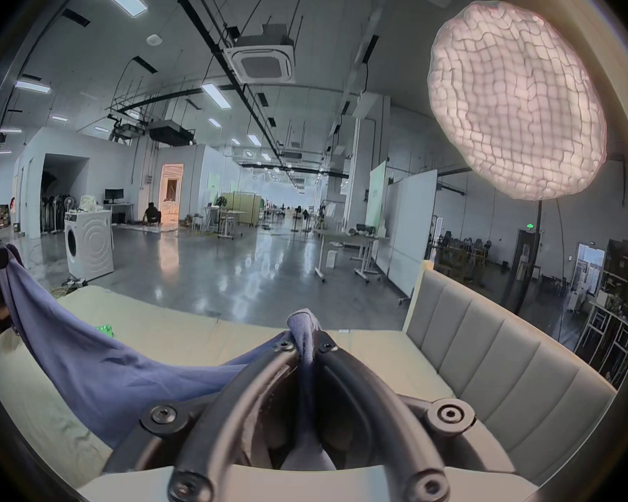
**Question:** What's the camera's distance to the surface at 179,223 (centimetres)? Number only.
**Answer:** 593.3

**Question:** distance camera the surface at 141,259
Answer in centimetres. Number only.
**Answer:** 261.4

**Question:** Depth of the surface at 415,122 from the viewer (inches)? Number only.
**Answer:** 216.3

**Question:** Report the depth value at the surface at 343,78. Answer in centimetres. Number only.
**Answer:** 407.7

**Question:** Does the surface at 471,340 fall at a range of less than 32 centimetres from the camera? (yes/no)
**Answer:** No.

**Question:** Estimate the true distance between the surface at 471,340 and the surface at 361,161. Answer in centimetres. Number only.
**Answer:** 579.4

